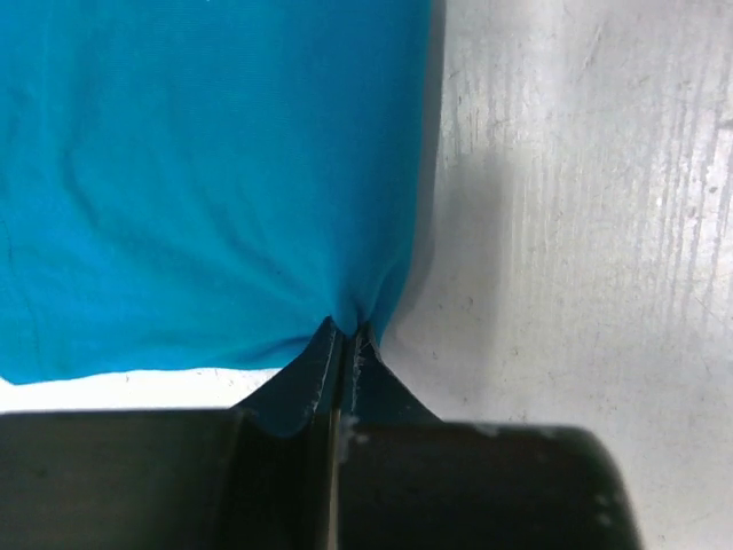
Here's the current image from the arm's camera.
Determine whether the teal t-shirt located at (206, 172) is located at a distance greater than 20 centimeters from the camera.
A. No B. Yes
A. No
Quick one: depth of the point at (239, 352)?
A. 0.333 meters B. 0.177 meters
B. 0.177 meters
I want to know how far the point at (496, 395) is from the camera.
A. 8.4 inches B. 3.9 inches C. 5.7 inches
C. 5.7 inches
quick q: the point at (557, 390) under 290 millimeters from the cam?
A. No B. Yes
B. Yes
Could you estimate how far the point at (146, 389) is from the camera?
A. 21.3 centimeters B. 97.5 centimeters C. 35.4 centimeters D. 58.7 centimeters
A. 21.3 centimeters
